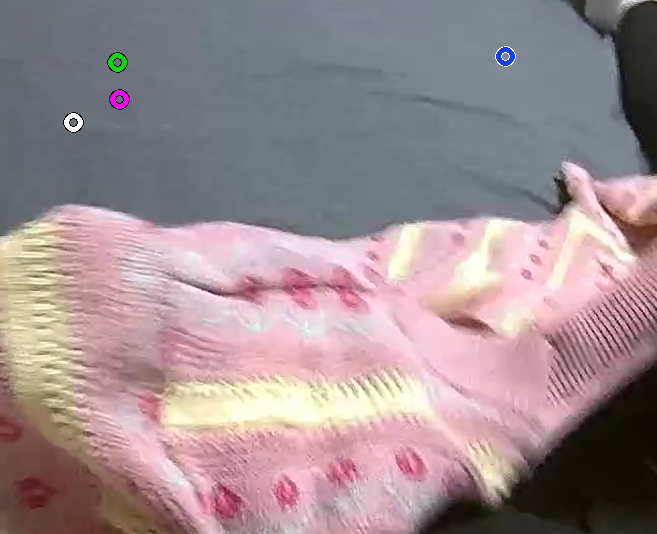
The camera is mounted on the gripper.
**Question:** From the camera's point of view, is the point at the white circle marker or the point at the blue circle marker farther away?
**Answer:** The point at the blue circle marker.

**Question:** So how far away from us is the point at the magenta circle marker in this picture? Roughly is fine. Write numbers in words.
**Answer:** Fifty-four centimetres.

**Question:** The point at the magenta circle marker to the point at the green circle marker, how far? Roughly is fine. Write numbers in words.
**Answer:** Six centimetres.

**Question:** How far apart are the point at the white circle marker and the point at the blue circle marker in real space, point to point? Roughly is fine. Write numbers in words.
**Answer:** Forty-two centimetres.

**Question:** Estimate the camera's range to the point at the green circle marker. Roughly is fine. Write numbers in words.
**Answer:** Fifty-nine centimetres.

